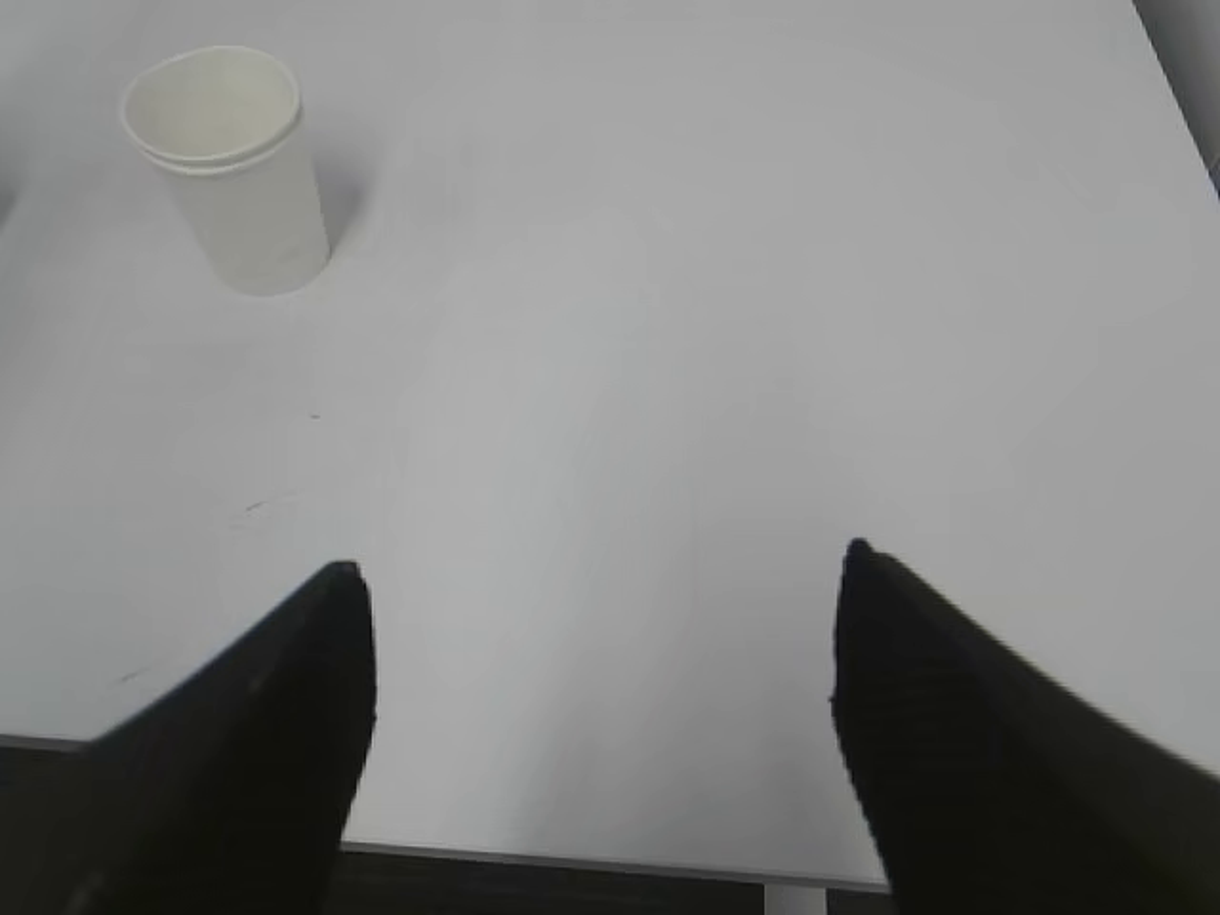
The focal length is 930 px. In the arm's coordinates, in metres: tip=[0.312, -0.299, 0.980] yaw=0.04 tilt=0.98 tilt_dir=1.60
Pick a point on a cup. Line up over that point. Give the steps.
Cup: pixel (225, 166)
Spot straight below the gripper: (580, 853)
Error right in the image ≈ -0.141 m
Error up in the image ≈ 0.241 m
Image right, in the arm's axes = (cos(yaw), sin(yaw)) = (cos(0.04), sin(0.04)) = (0.999, 0.040)
Image up, in the arm's axes = (-sin(yaw), cos(yaw)) = (-0.040, 0.999)
Move = error right · image right + error up · image up = -0.141 · (0.999, 0.040) + 0.241 · (-0.040, 0.999) = (-0.150, 0.235) m
Target = tip + move = (0.312, -0.299) + (-0.150, 0.235) = (0.162, -0.064) m
Distance to move = √((-0.150)² + 0.235²) = 0.279 m
Lined up before the move (within 0.02 m)? 0.279 ≥ 0.02, so no
